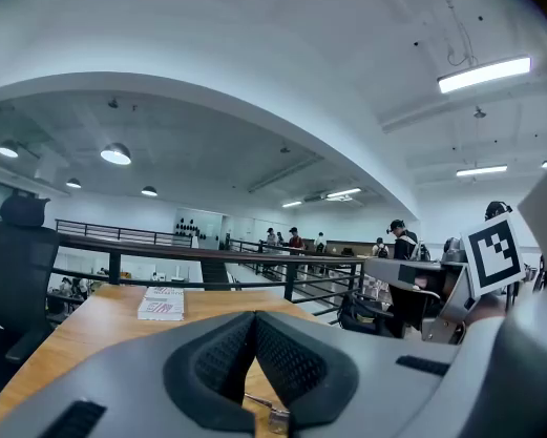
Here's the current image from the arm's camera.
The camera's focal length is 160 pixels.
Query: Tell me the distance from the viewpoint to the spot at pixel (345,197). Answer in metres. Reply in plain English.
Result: Looking through the camera, the spot at pixel (345,197) is about 6.002 m away.
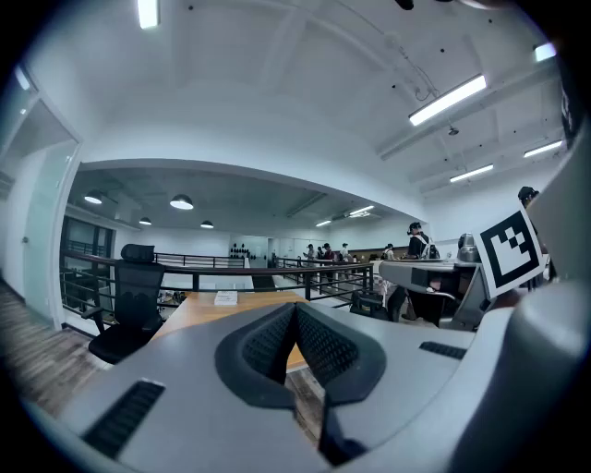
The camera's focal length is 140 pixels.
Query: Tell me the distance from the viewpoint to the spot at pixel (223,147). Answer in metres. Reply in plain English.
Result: Looking through the camera, the spot at pixel (223,147) is about 1.649 m away.
